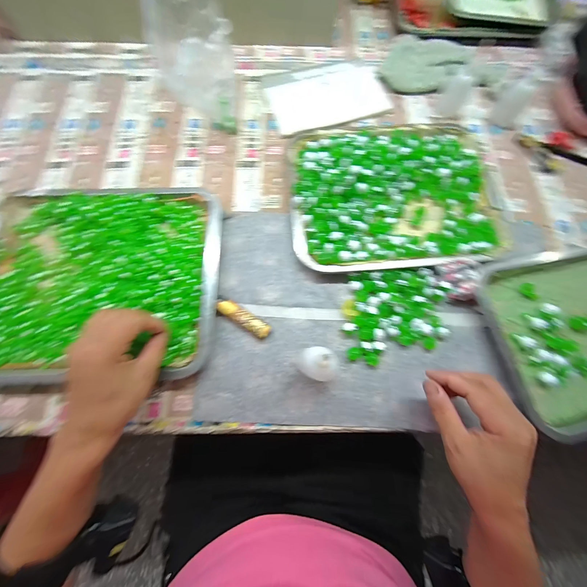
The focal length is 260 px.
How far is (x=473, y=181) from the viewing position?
38.5 cm

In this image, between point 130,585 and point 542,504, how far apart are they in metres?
1.352

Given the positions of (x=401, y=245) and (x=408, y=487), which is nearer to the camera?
(x=401, y=245)

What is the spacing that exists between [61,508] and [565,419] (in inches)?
20.27

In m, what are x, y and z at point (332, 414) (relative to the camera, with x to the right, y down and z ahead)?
(0.045, 0.142, 0.300)

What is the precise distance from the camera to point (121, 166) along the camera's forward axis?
1.340 ft

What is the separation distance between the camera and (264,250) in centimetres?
36.2

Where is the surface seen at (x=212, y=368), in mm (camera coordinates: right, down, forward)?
(-98, 91, 311)

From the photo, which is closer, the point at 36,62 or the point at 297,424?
the point at 297,424

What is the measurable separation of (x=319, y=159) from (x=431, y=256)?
0.690 feet

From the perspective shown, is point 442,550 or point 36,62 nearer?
point 442,550

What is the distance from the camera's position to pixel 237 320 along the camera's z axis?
320 millimetres

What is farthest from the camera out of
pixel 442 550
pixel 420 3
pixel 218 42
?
pixel 420 3

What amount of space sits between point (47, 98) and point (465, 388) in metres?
0.744

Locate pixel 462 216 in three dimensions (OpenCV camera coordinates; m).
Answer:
(0.247, -0.112, 0.374)

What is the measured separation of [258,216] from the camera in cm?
37.6

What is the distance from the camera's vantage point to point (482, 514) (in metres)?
0.225

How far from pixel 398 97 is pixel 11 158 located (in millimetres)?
650

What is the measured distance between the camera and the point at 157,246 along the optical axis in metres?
0.340

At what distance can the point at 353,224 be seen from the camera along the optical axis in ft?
1.171

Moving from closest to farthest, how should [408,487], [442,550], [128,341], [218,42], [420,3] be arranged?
1. [128,341]
2. [442,550]
3. [218,42]
4. [408,487]
5. [420,3]

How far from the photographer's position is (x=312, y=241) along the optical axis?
0.348m

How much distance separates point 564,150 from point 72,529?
31.50 inches
